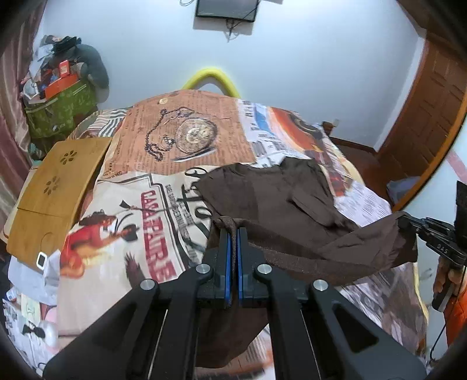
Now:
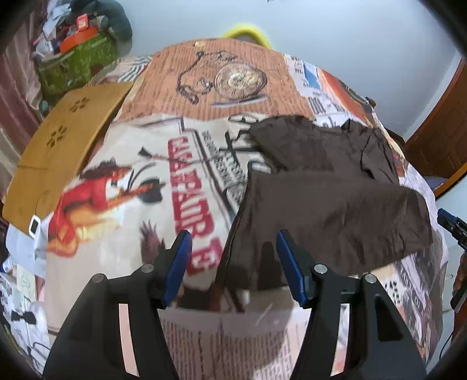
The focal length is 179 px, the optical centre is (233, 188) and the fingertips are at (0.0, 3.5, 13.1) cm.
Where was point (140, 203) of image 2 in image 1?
[123, 241]
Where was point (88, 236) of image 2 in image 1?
[90, 263]
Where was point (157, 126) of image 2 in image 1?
[132, 182]
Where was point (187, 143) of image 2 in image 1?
[154, 196]
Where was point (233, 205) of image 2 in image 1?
[181, 240]
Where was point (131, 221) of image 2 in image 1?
[118, 253]
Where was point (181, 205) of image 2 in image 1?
[149, 242]
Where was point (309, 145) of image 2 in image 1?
[241, 189]
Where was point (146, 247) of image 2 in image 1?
[129, 268]
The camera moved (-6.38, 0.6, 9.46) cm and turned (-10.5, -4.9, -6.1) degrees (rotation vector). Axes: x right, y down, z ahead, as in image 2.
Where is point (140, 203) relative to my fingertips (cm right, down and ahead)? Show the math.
Match in image 1: (123, 241)
Lens distortion: too large to triangulate
Estimated depth: about 17.8 cm
Right of the camera: about -10.4 cm
Down from the camera: about 1.7 cm
From the fingertips = (right, down, depth) - fingertips = (-10.4, 1.7, 17.8) - (0.0, 3.5, 13.1) = (-10.4, -1.8, 4.7) cm
If I closed now, would that point be between the fingertips? no
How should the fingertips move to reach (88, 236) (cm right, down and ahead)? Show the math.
Match in image 1: (90, 263)
Lens distortion: too large to triangulate
Estimated depth: about 13.7 cm
Right of the camera: about -15.5 cm
Down from the camera: about 5.1 cm
From the fingertips = (right, down, depth) - fingertips = (-15.5, 5.1, 13.7) - (0.0, 3.5, 13.1) = (-15.5, 1.6, 0.6) cm
If I closed now, would that point be between the fingertips? no
